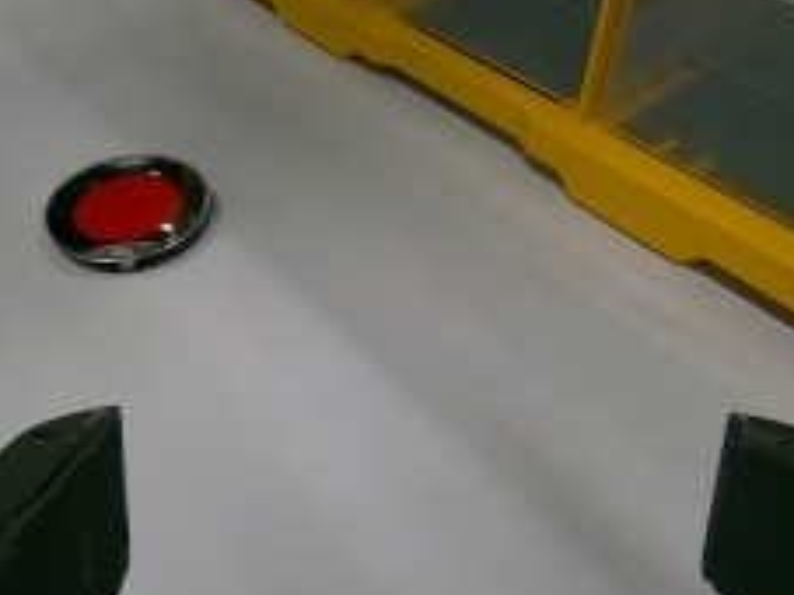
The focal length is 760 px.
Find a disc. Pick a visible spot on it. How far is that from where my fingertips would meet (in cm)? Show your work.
Where the fingertips would meet: pixel (401, 436), depth ≈ 11.2 cm
Disc: pixel (127, 211), depth ≈ 28.8 cm
Ahead = object depth − fingertip depth = 28.8 − 11.2 = 17.6 cm
Right of the fingertips ≈ -9.0 cm
Down from the fingertips ≈ -7.5 cm
Distance = √(ahead² + right² + down²) = √(17.6² + (-9.0)² + (-7.5)²) = 21.1 cm
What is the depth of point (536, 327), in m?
0.25
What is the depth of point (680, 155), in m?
0.27
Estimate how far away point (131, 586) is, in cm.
20.2
